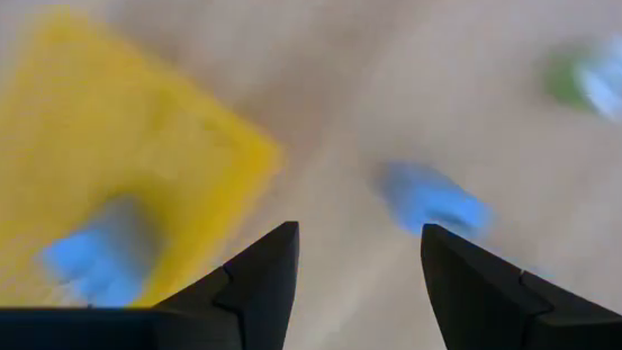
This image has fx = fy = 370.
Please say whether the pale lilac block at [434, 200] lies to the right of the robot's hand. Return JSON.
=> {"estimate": true}
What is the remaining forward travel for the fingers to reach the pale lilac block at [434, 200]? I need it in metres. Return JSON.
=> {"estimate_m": 0.088}
